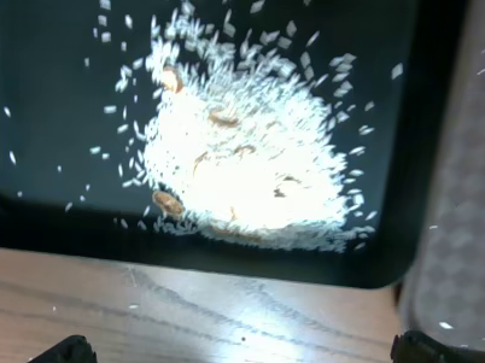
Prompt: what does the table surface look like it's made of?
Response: wood, or something with a wood-grain finish

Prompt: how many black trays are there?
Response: just one

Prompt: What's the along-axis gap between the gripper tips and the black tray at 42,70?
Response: 17.8 centimetres.

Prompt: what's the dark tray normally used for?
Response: it's normally used for holding or carrying food and other things.

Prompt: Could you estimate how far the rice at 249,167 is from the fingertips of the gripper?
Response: 15.4 centimetres.

